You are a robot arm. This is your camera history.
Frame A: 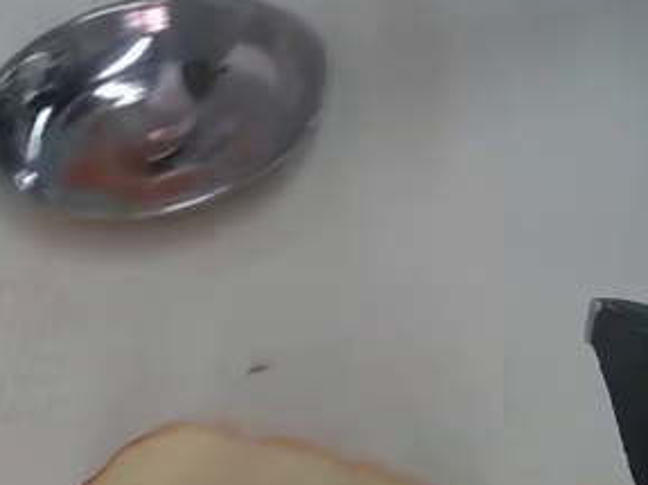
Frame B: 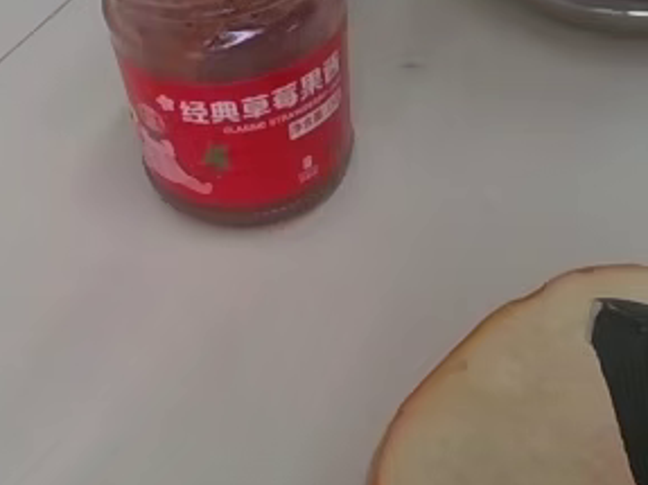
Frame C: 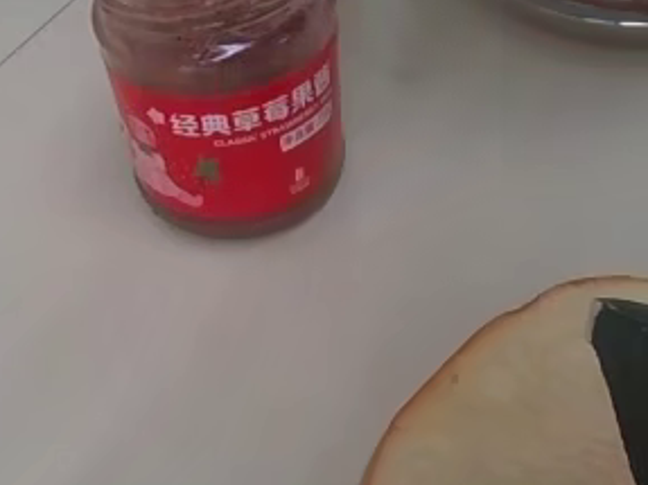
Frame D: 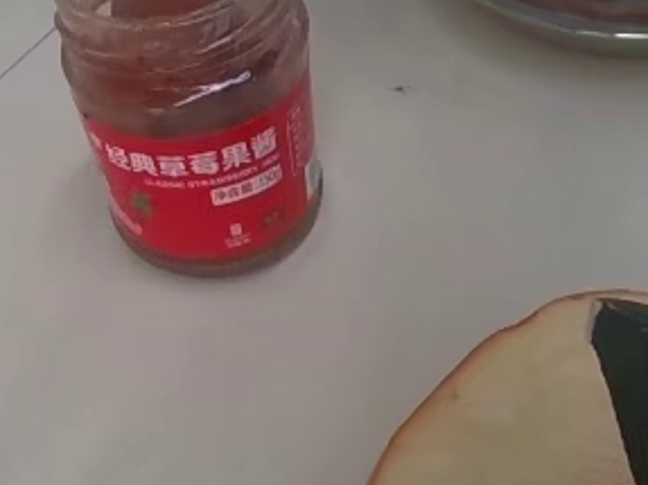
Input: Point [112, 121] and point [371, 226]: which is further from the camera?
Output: point [371, 226]
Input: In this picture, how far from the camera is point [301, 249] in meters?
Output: ~0.248 m
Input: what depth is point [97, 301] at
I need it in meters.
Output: ~0.238 m
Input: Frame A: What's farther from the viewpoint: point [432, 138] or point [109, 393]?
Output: point [432, 138]
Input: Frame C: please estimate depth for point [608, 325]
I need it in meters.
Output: ~0.106 m
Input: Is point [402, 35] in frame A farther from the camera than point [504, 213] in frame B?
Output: yes
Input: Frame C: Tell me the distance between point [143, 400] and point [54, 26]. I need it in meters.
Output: ~0.164 m
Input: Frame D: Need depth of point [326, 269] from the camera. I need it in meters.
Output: ~0.243 m
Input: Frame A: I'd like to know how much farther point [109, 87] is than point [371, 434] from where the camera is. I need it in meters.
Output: ~0.117 m
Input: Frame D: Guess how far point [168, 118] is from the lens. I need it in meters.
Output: ~0.196 m
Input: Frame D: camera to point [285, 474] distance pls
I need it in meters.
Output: ~0.204 m
